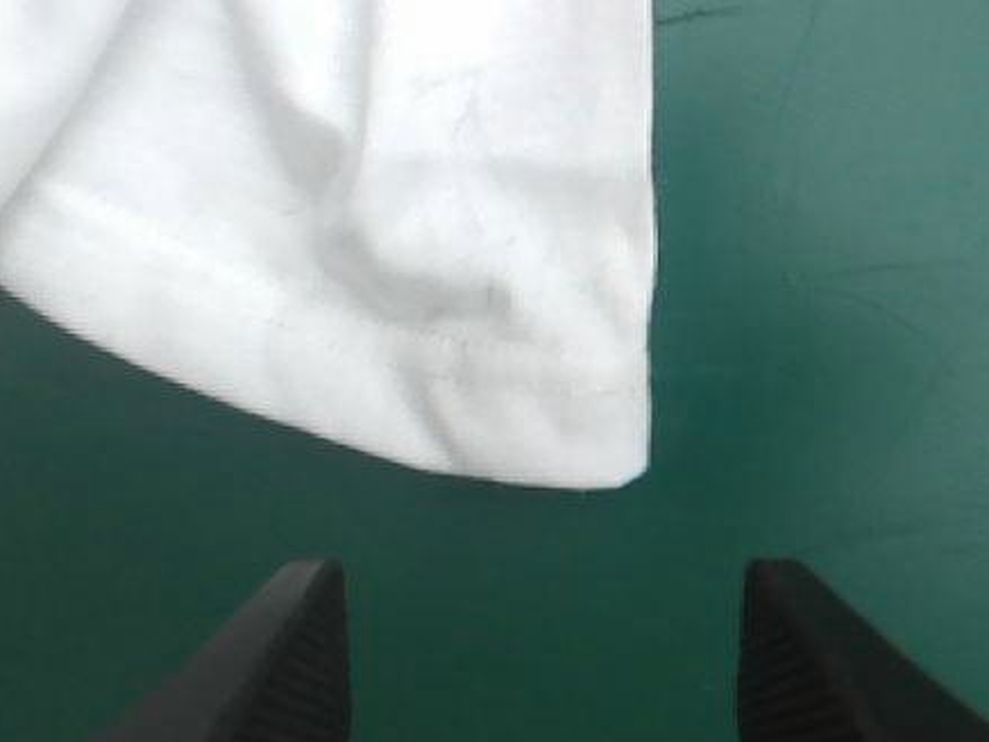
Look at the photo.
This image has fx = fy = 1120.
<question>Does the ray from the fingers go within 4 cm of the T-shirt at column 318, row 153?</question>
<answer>Nope</answer>
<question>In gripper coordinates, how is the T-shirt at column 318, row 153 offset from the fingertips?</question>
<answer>Left by 3.3 cm, then up by 4.0 cm, then forward by 7.0 cm</answer>
